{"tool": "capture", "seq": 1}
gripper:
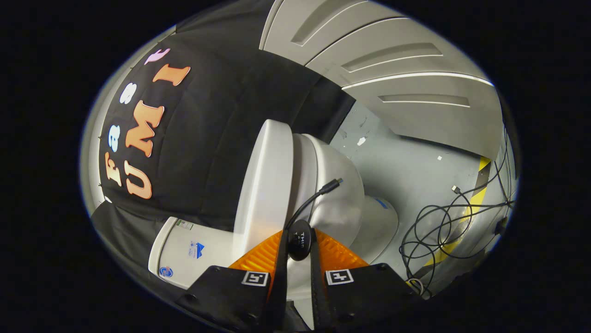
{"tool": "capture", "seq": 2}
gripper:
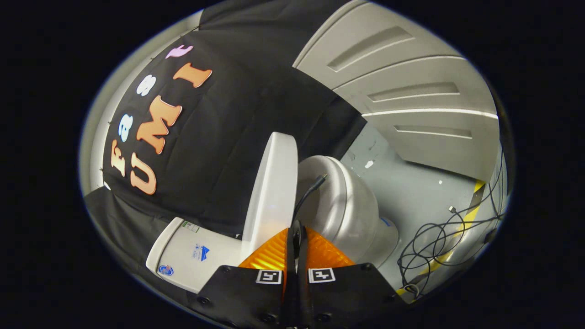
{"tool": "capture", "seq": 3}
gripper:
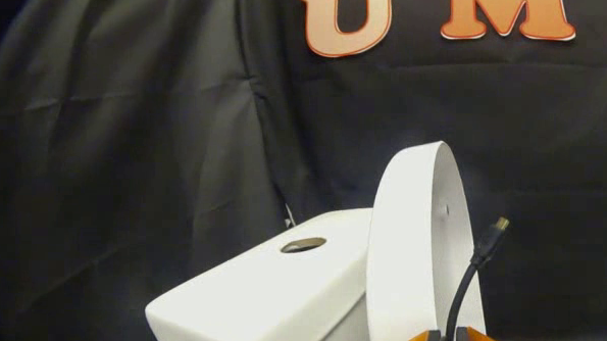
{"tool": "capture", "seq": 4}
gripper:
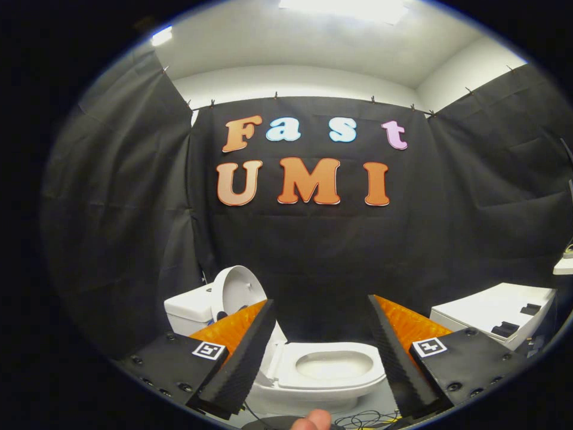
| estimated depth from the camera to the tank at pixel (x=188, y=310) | 398 millimeters. |
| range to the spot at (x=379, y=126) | 1270 millimeters. |
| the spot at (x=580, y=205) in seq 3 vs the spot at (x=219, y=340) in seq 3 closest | The spot at (x=219, y=340) in seq 3. |
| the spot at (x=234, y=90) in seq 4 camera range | 2006 millimeters. |
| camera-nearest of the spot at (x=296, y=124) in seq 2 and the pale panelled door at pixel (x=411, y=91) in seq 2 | The pale panelled door at pixel (x=411, y=91) in seq 2. |
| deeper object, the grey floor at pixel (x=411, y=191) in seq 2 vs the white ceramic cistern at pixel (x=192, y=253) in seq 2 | The grey floor. |
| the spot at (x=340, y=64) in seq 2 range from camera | 231 millimeters. |
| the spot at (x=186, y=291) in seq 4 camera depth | 1187 millimeters. |
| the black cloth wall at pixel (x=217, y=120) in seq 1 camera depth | 840 millimeters. |
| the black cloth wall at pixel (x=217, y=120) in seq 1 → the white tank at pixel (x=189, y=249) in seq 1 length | 875 millimeters. |
